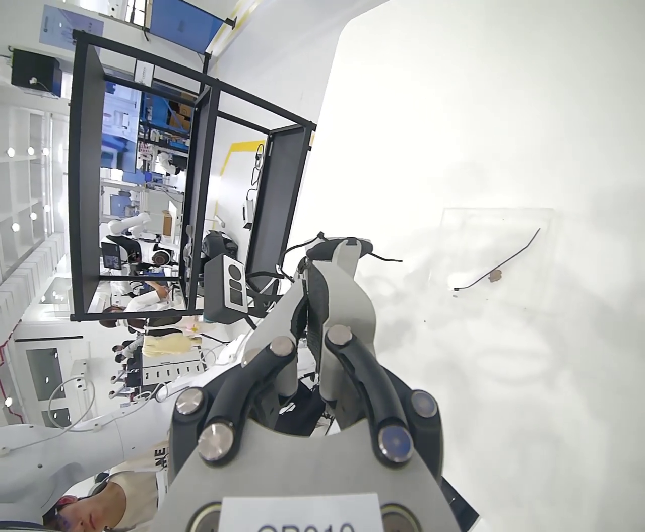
nearer to lens (pixel 391,242 / pixel 295,28) ... pixel 391,242
range offset pixel 252,73 behind pixel 484,70 (inches) ... 96.4
farther one between pixel 502,216 and pixel 254,75 ... pixel 254,75
